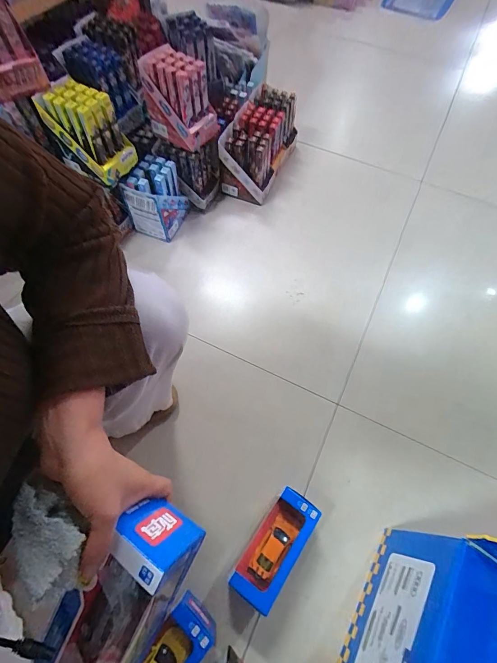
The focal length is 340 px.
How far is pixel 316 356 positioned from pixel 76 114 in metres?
0.73

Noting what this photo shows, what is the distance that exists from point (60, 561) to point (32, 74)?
83.2 cm

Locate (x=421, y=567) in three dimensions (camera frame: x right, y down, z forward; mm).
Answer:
(229, 312, 446)

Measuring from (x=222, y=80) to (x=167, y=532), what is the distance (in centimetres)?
119.4

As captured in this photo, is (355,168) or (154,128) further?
(355,168)

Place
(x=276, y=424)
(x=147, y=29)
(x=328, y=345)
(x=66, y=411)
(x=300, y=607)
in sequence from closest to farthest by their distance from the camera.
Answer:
(x=66, y=411) → (x=300, y=607) → (x=276, y=424) → (x=328, y=345) → (x=147, y=29)

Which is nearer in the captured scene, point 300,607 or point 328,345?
point 300,607

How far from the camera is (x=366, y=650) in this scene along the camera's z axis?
46.9 centimetres

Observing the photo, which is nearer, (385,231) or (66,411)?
(66,411)

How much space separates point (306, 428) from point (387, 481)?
0.18 m

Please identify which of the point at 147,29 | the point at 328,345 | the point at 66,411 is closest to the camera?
the point at 66,411

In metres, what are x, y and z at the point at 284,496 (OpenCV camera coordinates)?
(0.062, 0.281, 0.572)

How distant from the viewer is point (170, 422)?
71.6cm

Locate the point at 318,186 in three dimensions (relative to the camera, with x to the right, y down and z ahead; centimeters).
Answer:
(23.4, -48.7, 113.2)

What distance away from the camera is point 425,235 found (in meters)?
1.04

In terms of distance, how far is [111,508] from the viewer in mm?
270

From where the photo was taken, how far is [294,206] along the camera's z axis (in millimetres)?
1027

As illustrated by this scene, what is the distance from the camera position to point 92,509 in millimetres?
266

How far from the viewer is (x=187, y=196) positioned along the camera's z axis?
95.0cm

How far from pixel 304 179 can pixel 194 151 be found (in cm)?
40.5

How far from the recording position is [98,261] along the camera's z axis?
303 millimetres

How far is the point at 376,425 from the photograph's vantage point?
2.332 feet

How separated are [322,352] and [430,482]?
1.120 ft
